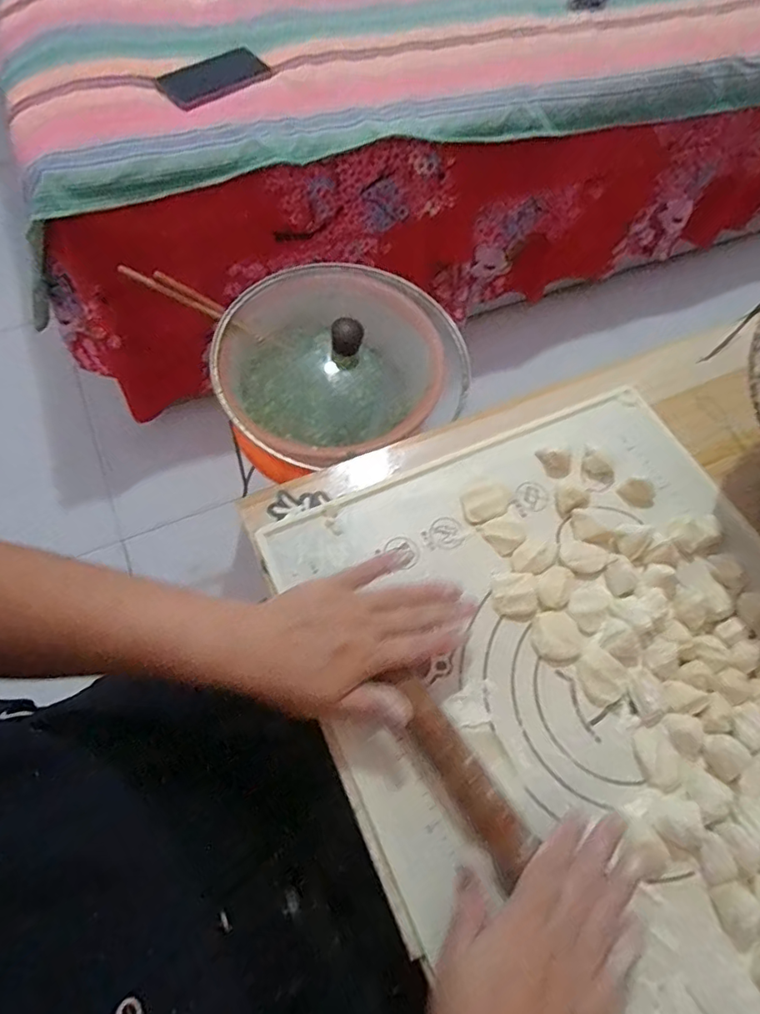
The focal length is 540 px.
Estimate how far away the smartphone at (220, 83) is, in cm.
79.5
